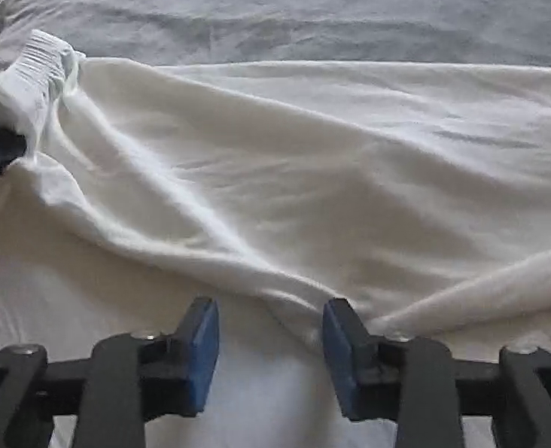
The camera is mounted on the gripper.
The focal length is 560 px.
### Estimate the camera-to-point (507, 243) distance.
Roughly 15.1 centimetres.

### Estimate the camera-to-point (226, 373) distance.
Roughly 15.5 centimetres.

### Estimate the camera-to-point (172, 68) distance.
Roughly 27.9 centimetres.

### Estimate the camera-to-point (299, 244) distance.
Roughly 16.6 centimetres.

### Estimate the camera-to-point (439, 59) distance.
Roughly 22.5 centimetres.

